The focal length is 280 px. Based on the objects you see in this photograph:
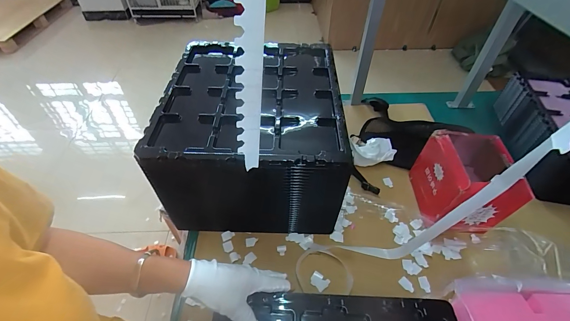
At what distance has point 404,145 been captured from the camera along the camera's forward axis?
0.670 m

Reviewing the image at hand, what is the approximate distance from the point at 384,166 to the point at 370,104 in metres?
0.230

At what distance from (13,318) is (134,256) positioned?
0.200m

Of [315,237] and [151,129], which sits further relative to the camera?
[315,237]

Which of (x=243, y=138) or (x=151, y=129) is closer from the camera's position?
(x=243, y=138)

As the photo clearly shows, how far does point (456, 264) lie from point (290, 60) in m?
0.545

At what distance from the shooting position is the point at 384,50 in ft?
8.151

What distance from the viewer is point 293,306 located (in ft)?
1.316

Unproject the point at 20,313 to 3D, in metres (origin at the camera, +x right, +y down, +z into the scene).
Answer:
(-0.160, 0.092, 0.168)

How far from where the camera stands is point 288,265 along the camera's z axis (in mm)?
547

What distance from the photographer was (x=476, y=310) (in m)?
0.399

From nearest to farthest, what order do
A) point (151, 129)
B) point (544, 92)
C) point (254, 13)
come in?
point (254, 13), point (151, 129), point (544, 92)

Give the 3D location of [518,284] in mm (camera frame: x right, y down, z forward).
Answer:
(331, 175, 410)

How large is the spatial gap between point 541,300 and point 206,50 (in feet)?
2.426

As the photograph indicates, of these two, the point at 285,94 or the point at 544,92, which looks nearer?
the point at 285,94

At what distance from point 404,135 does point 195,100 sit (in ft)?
1.714

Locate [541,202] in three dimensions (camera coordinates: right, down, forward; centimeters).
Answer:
(53.7, 8.8, 60.5)

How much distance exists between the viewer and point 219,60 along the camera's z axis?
613mm

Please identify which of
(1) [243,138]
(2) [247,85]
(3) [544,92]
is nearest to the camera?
(2) [247,85]

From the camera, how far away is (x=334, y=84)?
56.9 cm

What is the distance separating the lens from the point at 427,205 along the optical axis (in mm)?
572

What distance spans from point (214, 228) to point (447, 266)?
45.7cm

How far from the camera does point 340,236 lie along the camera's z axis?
584 mm
